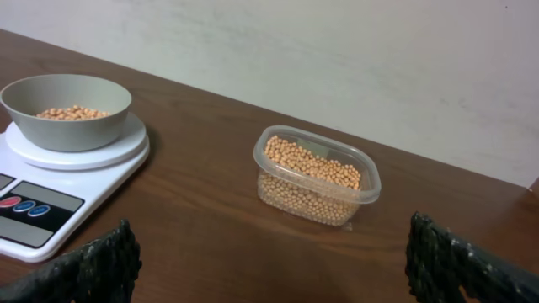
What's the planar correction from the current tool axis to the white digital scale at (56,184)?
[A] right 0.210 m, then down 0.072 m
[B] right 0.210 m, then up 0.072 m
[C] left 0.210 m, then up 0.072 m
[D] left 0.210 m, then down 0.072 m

[D] left 0.210 m, then down 0.072 m

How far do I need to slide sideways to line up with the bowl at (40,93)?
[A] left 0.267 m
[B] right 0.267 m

[A] left 0.267 m

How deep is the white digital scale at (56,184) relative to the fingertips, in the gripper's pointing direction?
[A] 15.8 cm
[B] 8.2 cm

[A] 15.8 cm

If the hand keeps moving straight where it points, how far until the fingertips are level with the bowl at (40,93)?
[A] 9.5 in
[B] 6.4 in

[A] 9.5 in

